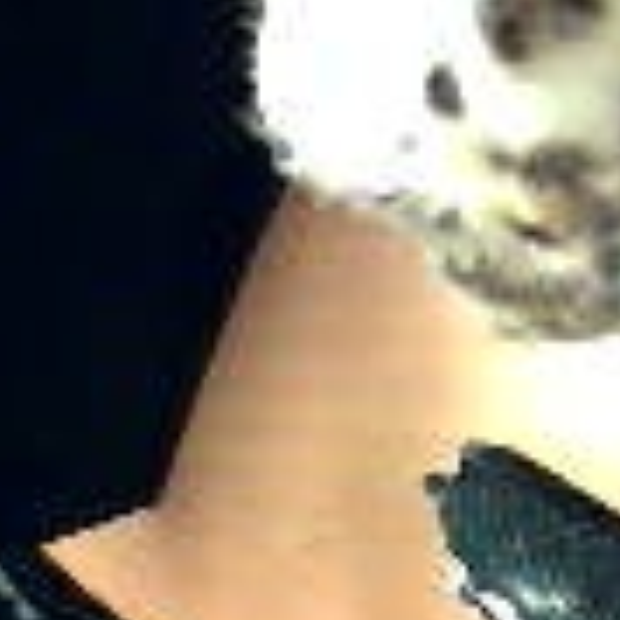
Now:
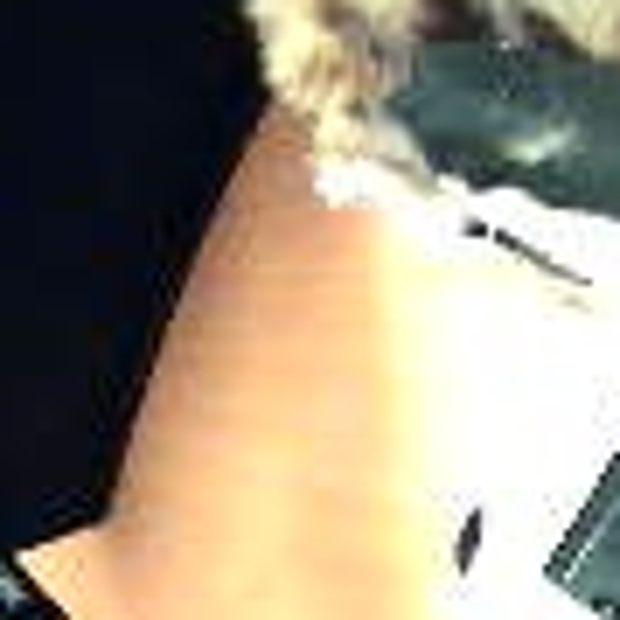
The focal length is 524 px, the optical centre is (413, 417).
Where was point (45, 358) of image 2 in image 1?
[122, 351]
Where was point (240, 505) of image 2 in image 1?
[297, 479]
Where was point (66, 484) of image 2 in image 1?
[116, 480]
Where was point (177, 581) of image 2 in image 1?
[232, 561]
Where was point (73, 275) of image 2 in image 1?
[152, 275]
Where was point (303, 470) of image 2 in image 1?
[357, 440]
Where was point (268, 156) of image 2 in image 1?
hidden
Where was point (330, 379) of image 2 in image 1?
[382, 358]
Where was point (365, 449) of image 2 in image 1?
[415, 416]
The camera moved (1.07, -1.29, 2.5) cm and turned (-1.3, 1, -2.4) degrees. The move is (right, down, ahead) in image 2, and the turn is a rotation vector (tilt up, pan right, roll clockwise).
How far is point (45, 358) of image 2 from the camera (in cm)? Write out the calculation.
Same point in image 1: (122, 351)
Lens distortion: too large to triangulate
Estimated depth ~ 14.4 cm
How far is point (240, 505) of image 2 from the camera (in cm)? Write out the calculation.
Same point in image 1: (297, 479)
Lens distortion: too large to triangulate
Estimated depth ~ 17.9 cm
